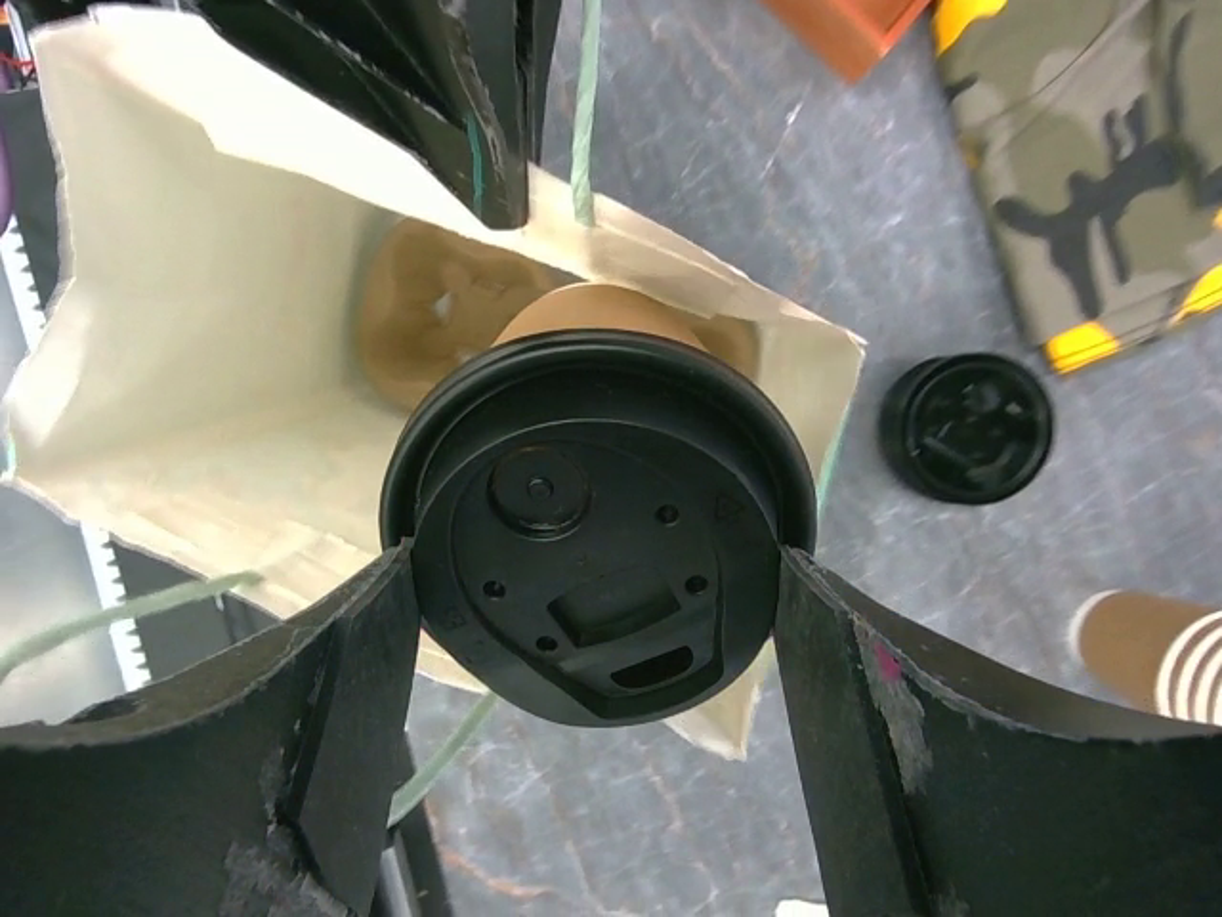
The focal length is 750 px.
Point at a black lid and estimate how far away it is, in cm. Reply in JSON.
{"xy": [596, 488], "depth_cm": 13.6}
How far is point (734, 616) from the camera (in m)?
0.146
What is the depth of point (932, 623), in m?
0.500
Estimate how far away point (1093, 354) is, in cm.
46.3
